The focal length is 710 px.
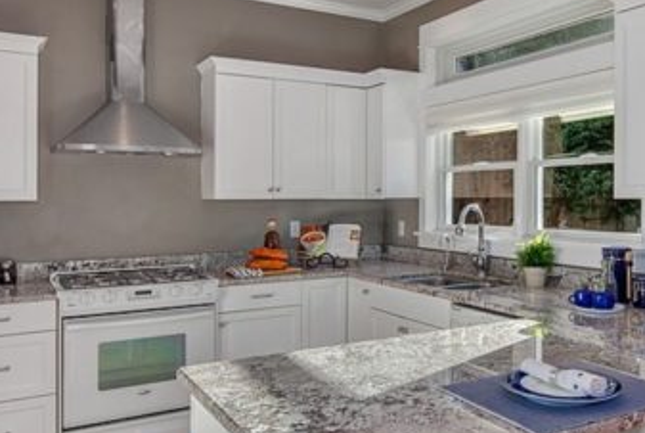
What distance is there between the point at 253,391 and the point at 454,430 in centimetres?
51

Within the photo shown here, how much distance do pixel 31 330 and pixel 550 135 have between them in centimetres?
283

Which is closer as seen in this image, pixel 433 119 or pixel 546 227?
pixel 546 227

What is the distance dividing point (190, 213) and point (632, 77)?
2881 millimetres

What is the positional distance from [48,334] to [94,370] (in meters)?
0.28

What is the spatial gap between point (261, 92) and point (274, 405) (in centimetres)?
323

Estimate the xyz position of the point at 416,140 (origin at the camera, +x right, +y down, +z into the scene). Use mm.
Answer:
(644, -504, 4799)

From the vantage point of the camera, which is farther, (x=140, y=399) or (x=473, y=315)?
(x=140, y=399)

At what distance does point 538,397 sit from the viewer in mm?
1482

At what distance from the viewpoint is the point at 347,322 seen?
443cm

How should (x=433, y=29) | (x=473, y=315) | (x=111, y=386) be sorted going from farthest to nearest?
1. (x=433, y=29)
2. (x=111, y=386)
3. (x=473, y=315)

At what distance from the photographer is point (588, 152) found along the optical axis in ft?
11.6

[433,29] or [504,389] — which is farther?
[433,29]

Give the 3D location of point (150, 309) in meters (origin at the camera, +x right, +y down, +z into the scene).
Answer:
(-0.89, 0.50, 3.90)

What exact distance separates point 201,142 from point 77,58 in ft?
2.66

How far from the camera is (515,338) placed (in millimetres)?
2204

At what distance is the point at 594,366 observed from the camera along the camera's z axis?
181 cm

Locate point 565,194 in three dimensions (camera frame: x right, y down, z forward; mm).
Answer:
(1308, -122, 3688)

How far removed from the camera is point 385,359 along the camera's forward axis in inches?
76.3

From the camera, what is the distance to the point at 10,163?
3.95 meters

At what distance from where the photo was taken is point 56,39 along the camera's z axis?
4.36 metres

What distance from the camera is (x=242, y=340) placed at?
13.6 feet

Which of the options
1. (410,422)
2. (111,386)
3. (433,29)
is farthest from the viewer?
(433,29)
